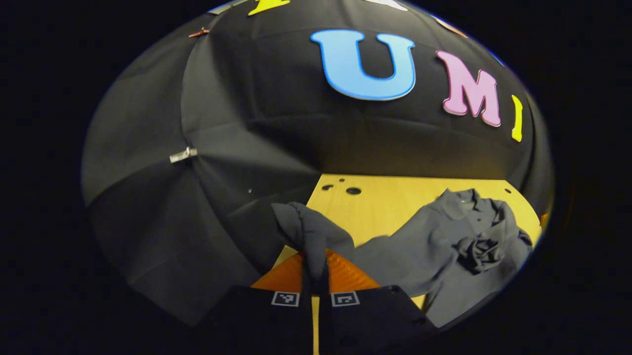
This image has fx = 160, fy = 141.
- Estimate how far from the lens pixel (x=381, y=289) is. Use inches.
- The distance between the lens and pixel (x=381, y=289) is 2.4in.
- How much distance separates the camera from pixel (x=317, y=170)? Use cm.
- Relative to the camera, pixel (x=317, y=170) sits at a depth of 66.6cm.
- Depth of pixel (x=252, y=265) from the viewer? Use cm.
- Pixel (x=252, y=265) appears at a camera distance of 56.3cm.
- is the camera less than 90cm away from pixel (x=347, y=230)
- yep
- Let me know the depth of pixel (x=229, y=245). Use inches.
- From where the picture was taken, pixel (x=229, y=245) is about 19.8in away.
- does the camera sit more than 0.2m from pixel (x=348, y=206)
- yep
